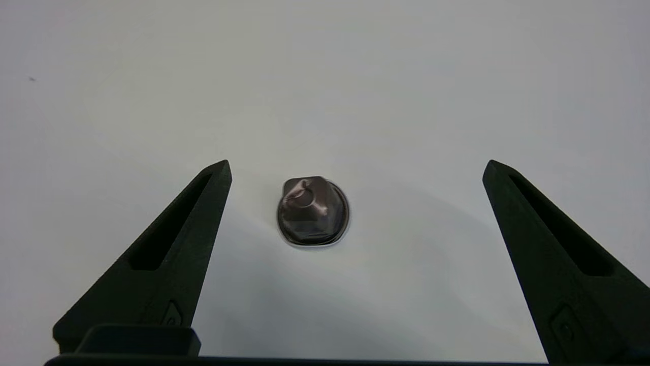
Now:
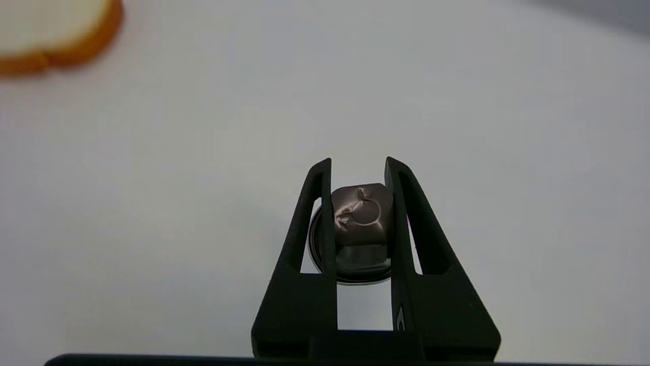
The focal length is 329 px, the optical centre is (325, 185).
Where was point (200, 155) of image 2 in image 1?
[221, 22]
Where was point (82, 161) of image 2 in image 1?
[115, 34]
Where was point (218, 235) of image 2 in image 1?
[244, 85]
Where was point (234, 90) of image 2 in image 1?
out of view
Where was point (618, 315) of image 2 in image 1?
[613, 131]
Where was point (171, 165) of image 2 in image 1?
[196, 32]
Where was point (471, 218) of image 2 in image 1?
[479, 59]
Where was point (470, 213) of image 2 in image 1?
[478, 56]
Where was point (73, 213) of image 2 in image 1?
[116, 76]
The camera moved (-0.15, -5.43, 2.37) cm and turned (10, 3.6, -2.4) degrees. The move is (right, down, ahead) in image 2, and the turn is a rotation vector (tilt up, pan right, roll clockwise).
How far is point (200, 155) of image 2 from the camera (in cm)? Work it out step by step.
In image 1: (221, 22)
Lens distortion: small
Without the rotation = (221, 22) rotated by (-10, -3.6, 2.4) degrees = (211, 82)
Disparity in y = 82 − 155 = -73 px
Pixels from centre = 82 − 185 = -103 px
Depth = (focal length × move down − pixels from centre × move ahead) / disparity = (329 × (-5.43) − (-103) × 2.37) / (-73) = (-1786.47 − (-244.11)) / (-73) = -1542.36 / (-73) = 21.1 cm
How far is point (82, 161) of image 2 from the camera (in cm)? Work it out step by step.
In image 1: (115, 34)
Lens distortion: small
Without the rotation = (115, 34) rotated by (-10, -3.6, 2.4) degrees = (105, 86)
Disparity in y = 86 − 161 = -75 px
Pixels from centre = 86 − 185 = -99 px
Depth = (focal length × move down − pixels from centre × move ahead) / disparity = (329 × (-5.43) − (-99) × 2.37) / (-75) = (-1786.47 − (-234.63)) / (-75) = -1551.84 / (-75) = 20.7 cm
